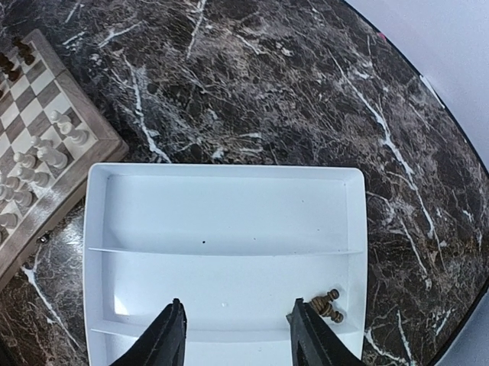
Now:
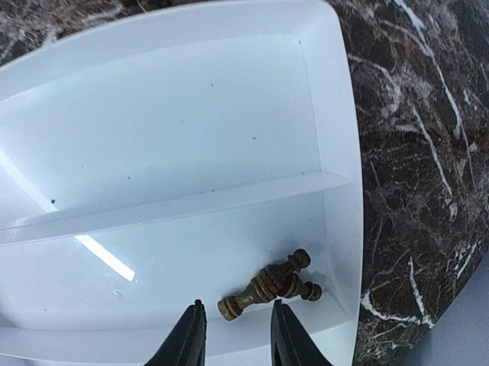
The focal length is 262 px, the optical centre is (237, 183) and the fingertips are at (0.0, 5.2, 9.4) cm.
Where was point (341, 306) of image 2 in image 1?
[353, 325]
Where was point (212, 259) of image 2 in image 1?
[287, 289]
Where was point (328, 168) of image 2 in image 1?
[351, 247]
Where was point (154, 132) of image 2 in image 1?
[270, 218]
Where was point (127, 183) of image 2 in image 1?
[250, 240]
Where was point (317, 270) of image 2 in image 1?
[341, 306]
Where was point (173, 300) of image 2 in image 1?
[258, 313]
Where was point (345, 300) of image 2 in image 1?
[356, 319]
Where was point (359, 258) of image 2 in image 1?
[364, 301]
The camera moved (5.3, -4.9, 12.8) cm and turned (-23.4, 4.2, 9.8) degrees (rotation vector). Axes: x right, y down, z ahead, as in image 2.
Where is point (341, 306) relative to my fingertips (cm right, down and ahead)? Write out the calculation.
Same point in image 1: (353, 325)
Lens distortion: too large to triangulate
Depth ≈ 13.3 cm
Right of the camera ≈ 6.0 cm
Down from the camera ≈ 7.2 cm
Offset = (right, down, depth) - fingertips = (6.0, 7.2, 13.3) - (0.0, 5.2, 9.4) = (6.0, 2.0, 3.9) cm
Is that point where the fingertips would close? no
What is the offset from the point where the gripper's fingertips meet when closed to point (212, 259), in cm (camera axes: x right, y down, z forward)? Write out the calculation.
Same point in image 1: (287, 289)
Lens distortion: too large to triangulate
Depth ≈ 13.8 cm
Right of the camera = (x - centre x) × depth / focal length = (212 - 237) × 13.8 / 262 = -1.3 cm
Down from the camera = (y - centre y) × depth / focal length = (259 - 183) × 13.8 / 262 = 4.0 cm
Offset = (right, down, depth) - fingertips = (-1.3, 4.0, 13.8) - (0.0, 5.2, 9.4) = (-1.3, -1.2, 4.4) cm
Is that point where the fingertips would close? no
